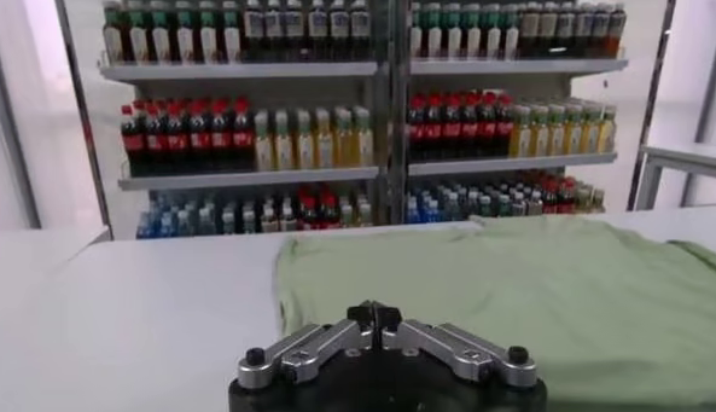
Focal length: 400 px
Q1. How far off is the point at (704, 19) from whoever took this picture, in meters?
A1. 2.18

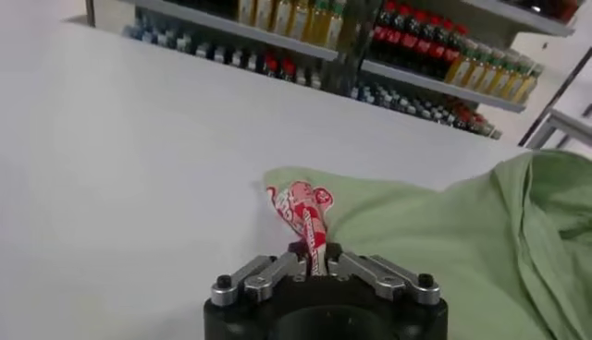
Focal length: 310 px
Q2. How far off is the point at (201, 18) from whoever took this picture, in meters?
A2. 1.15

